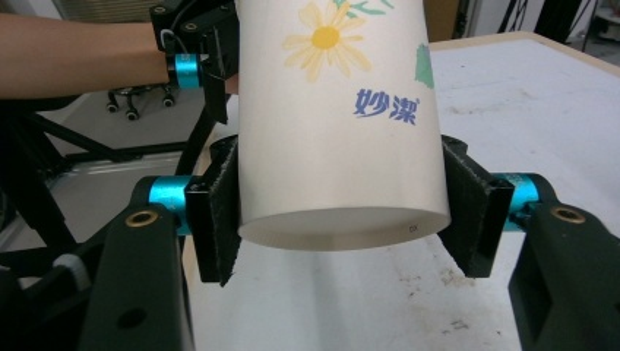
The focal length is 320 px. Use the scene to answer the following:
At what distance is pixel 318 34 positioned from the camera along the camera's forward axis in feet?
0.256

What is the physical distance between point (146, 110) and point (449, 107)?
6.260 ft

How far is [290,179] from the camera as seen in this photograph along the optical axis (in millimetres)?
74

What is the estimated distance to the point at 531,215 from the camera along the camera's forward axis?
7.3cm

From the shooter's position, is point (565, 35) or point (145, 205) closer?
point (145, 205)

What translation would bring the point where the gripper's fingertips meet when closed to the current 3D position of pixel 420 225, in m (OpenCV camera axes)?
(0.023, 0.008, -0.021)

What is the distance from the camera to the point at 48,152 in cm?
143.7

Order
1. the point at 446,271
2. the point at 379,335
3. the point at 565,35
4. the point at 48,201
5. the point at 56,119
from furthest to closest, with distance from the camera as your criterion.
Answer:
1. the point at 56,119
2. the point at 565,35
3. the point at 48,201
4. the point at 446,271
5. the point at 379,335

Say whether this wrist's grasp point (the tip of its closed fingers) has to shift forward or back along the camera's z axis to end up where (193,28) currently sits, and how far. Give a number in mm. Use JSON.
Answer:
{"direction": "forward", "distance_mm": 36}

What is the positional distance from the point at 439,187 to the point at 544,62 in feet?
1.629

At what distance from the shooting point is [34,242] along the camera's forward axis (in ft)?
3.823

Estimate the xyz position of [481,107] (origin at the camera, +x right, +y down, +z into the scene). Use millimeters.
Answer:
(199, -78, 366)

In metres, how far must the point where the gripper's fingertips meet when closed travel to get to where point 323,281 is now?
0.122

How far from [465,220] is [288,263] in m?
0.162

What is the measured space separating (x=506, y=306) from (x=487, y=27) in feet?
6.560

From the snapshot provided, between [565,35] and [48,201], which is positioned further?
[565,35]

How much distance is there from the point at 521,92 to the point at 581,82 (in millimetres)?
79

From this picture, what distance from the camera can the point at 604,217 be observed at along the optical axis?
0.769 feet

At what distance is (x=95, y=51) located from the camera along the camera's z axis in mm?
260

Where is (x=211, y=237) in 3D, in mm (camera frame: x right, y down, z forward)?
(-24, 16, 79)

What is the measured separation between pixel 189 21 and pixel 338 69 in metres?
0.114

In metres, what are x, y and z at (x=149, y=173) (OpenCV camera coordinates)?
(-0.718, -0.007, 1.422)

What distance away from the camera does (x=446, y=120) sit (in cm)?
35.2

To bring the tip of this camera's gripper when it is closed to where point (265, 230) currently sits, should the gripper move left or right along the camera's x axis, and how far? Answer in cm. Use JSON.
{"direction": "left", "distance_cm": 2.1}

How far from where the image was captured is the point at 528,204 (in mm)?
79

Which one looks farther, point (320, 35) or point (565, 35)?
point (565, 35)

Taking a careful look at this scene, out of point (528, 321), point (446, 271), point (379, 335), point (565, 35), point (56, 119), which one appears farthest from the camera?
point (56, 119)
